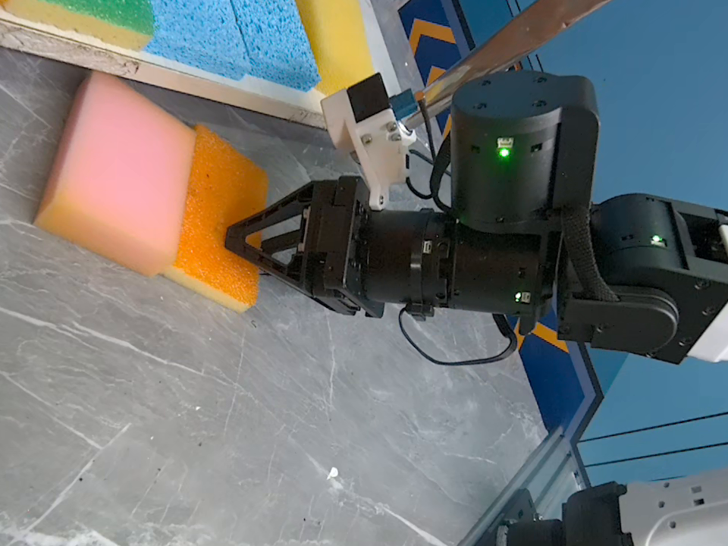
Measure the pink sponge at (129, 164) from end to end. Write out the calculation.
True size ≈ 10.1 cm
Edge pixels: (100, 254), (150, 102)
Apparent size = √((150 - 100)² + (254 - 102)²) = 160 px
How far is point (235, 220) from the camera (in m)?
0.370
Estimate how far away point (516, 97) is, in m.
0.245
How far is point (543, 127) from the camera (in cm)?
23.2
